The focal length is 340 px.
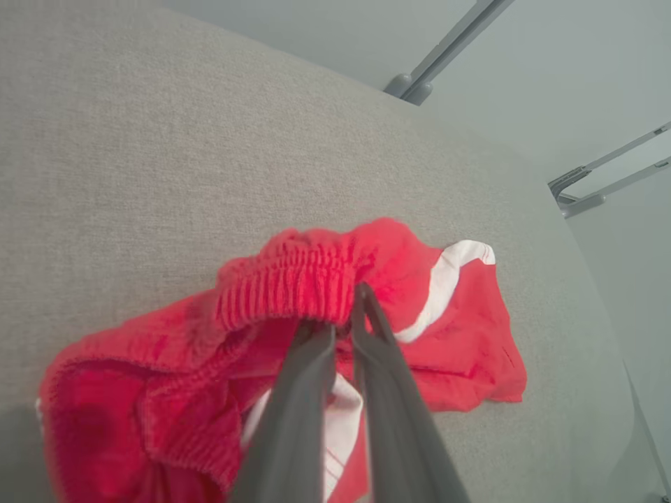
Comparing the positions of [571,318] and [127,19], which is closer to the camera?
[127,19]

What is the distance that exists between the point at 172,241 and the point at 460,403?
205 mm

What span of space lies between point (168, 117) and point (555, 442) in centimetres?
44.6

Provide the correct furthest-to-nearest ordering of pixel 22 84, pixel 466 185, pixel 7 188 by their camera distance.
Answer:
pixel 466 185 → pixel 22 84 → pixel 7 188

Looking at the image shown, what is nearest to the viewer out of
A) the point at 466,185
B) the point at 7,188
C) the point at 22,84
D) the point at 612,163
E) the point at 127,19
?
the point at 7,188

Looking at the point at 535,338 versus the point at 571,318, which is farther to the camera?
the point at 571,318

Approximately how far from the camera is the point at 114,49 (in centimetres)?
21.1

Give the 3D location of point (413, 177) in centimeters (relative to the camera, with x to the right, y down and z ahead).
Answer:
(7.8, -7.4, 34.5)

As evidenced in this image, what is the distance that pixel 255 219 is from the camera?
8.40 inches

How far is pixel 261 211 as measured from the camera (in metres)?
0.22

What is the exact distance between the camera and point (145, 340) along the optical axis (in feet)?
0.40

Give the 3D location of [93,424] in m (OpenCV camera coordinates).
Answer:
(-0.087, 0.062, 0.121)

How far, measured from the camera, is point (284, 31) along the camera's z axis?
604mm

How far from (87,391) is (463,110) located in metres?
0.93

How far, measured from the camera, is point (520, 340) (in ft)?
1.13

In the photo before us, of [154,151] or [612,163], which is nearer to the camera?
[154,151]

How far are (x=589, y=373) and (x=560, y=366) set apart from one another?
0.09m

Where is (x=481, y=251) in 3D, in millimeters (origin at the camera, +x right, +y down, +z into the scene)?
(138, 0, 320)

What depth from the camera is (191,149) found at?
0.21 meters

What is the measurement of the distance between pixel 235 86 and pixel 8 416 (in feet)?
0.75

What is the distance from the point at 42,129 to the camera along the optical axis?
166mm

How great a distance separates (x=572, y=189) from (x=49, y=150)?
132.6 centimetres

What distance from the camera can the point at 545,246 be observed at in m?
0.51
